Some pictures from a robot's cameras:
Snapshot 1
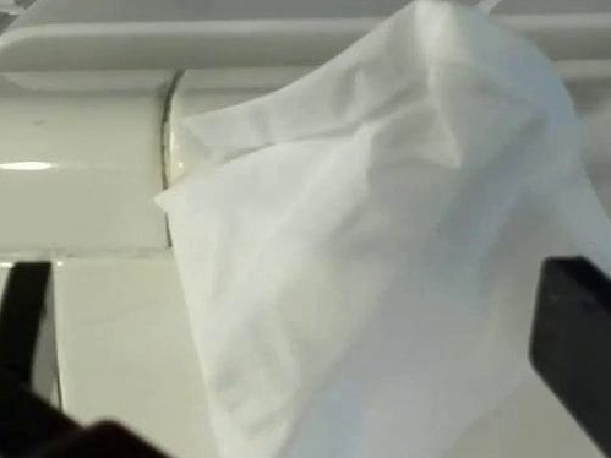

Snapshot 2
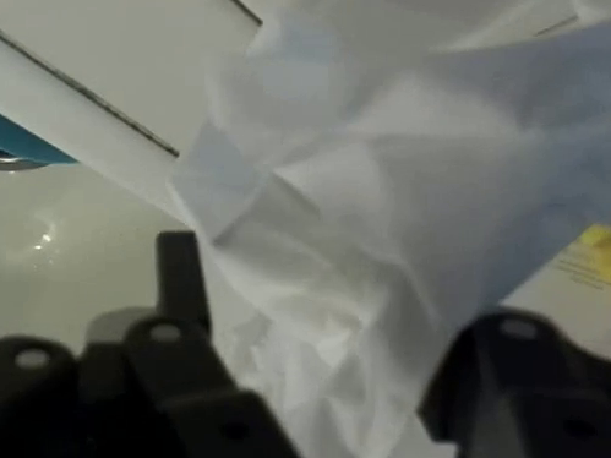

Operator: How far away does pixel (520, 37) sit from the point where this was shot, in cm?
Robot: ~26.1 cm
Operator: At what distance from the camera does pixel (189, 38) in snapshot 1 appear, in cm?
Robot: ~28.1 cm
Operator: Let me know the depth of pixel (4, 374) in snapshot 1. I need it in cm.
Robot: ~11.4 cm
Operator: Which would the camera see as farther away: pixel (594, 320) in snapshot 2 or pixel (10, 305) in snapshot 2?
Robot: Pixel (10, 305) in snapshot 2
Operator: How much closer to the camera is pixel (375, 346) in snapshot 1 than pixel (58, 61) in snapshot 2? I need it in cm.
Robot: 4.4 cm
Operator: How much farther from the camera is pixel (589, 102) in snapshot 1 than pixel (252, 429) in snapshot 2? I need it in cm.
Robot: 13.9 cm
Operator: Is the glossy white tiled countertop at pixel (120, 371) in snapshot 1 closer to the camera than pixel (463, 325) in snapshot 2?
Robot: No
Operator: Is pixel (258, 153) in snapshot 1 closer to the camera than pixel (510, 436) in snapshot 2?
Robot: No
